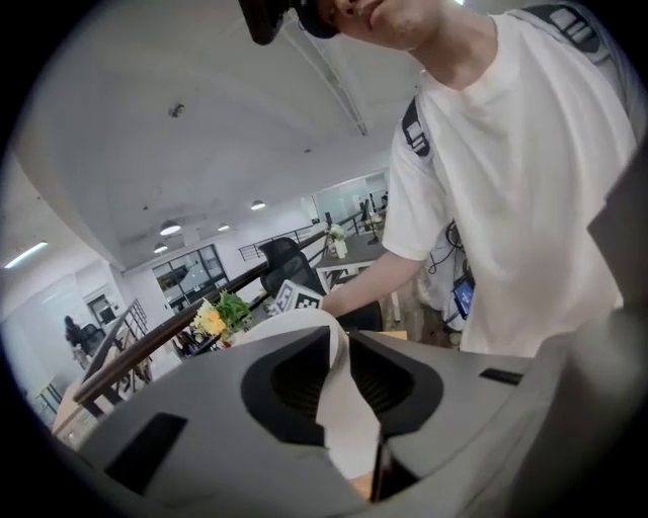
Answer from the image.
[request] how much further back is point (373,125) compared to point (273,132)
Use metres.
[reply] 0.68 meters
[request] If I'm looking through this camera, how far away is point (333,247), in metres?
[reply] 1.65 meters
[request] Give me the range from the camera to point (331,257). Use metres.
[reply] 1.67 meters
